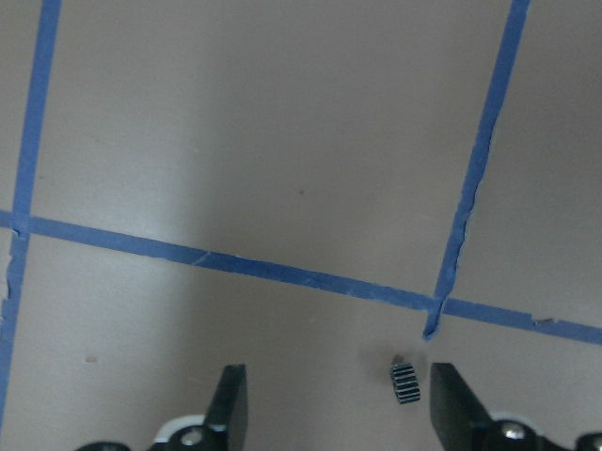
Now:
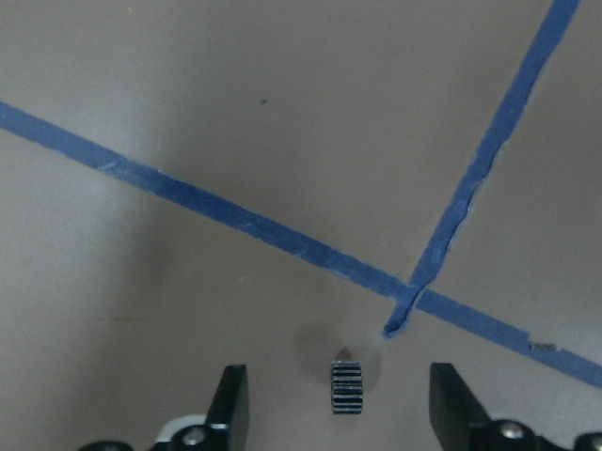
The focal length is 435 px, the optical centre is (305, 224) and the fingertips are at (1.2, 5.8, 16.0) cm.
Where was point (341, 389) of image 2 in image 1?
[402, 385]
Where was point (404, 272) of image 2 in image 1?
[429, 289]
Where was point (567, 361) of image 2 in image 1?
[565, 328]
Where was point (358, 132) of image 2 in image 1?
[373, 198]
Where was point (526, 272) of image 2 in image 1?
[518, 270]
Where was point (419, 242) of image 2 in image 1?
[435, 266]
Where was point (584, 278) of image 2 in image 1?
[562, 265]
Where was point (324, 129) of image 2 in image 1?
[348, 201]
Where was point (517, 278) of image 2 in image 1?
[513, 276]
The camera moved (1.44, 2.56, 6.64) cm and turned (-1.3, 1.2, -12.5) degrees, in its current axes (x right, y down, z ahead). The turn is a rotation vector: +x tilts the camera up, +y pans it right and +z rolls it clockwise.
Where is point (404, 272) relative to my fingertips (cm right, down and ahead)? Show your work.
In image 1: (429, 289)
Lens distortion: small
Corrected for the turn = (429, 289) rotated by (1.3, -1.2, 12.5) degrees = (403, 303)
Shift in y = 303 - 272 = 31 px
Pixels from centre = 303 - 224 = 79 px
Depth = (focal length * move down - pixels from centre * move ahead) / shift = (435 * 2.56 - 79 * 6.64) / 31 = (1113.6 - 524.56) / 31 = 589.04 / 31 = 19.0 cm
Right of the camera = (x - centre x) * depth / focal length = (404 - 305) * 19.0 / 435 = 4.3 cm
Down from the camera = (y - centre y) * depth / focal length = (272 - 224) * 19.0 / 435 = 2.1 cm
Offset = (right, down, depth) - fingertips = (4.3, 2.1, 19.0) - (1.2, 5.8, 16.0) = (3.1, -3.7, 3.0) cm
Between the fingers? no
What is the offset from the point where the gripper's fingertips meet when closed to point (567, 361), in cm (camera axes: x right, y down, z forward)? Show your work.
In image 1: (565, 328)
Lens distortion: small
Corrected for the turn = (565, 328) rotated by (1.3, -1.2, 12.5) degrees = (524, 368)
Shift in x = 524 - 567 = -43 px
Pixels from centre = 524 - 305 = 219 px
Depth = (focal length * move right - pixels from centre * move ahead) / shift = (435 * 1.44 - 219 * 6.64) / (-43) = (626.4 - 1454.16) / (-43) = -827.76 / (-43) = 19.3 cm
Right of the camera = (x - centre x) * depth / focal length = (567 - 305) * 19.3 / 435 = 11.6 cm
Down from the camera = (y - centre y) * depth / focal length = (361 - 224) * 19.3 / 435 = 6.1 cm
Offset = (right, down, depth) - fingertips = (11.6, 6.1, 19.3) - (1.2, 5.8, 16.0) = (10.4, 0.3, 3.3) cm
Between the fingers? no
